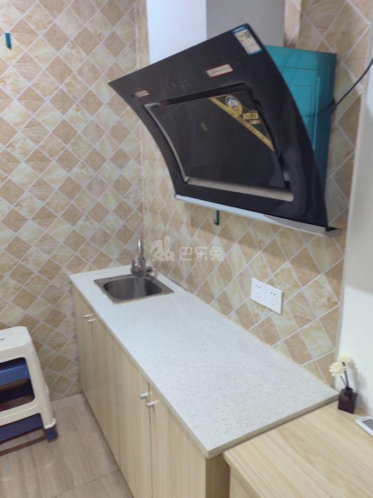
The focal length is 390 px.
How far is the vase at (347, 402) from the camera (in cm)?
118.4
